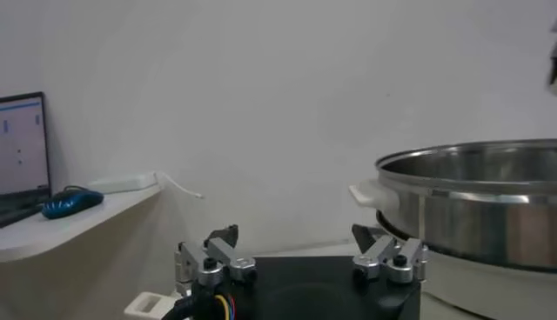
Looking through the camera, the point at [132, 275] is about 72cm away.
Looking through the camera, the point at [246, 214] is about 68cm away.
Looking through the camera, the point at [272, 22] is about 61cm away.
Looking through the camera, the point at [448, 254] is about 27cm away.
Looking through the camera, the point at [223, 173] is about 67cm away.
